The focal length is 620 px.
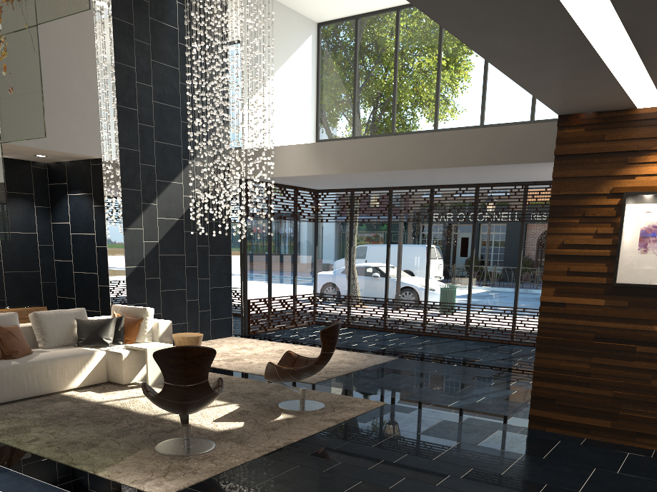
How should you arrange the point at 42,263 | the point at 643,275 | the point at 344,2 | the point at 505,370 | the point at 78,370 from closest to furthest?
the point at 643,275 → the point at 78,370 → the point at 505,370 → the point at 42,263 → the point at 344,2

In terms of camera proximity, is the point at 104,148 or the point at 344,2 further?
the point at 344,2

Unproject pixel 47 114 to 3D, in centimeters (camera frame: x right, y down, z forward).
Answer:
(-357, -162, 842)

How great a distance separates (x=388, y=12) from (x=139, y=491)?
10.7m

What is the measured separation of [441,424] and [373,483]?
1742 mm

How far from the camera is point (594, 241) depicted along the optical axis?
545cm

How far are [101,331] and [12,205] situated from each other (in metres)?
3.07

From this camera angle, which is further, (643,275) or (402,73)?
(402,73)

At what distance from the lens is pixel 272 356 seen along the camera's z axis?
9.24 metres

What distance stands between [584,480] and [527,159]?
5310mm

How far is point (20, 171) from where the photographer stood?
30.9ft

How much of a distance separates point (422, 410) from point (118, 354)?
355cm

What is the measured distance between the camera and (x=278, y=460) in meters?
4.64

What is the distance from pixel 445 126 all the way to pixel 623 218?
689cm

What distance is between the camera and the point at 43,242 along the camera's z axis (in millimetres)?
9648

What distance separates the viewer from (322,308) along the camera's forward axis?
1335 centimetres

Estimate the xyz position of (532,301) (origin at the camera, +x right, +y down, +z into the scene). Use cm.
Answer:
(358, 97, 1091)

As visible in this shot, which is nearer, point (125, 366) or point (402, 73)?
point (125, 366)

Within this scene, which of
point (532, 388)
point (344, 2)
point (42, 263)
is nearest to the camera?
point (532, 388)

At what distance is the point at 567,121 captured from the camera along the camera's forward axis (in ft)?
18.5

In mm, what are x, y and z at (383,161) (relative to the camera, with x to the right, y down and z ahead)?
(840, -1248, 9965)

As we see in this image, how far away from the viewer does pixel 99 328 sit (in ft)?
24.3

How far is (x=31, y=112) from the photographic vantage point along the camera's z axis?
3.73 metres
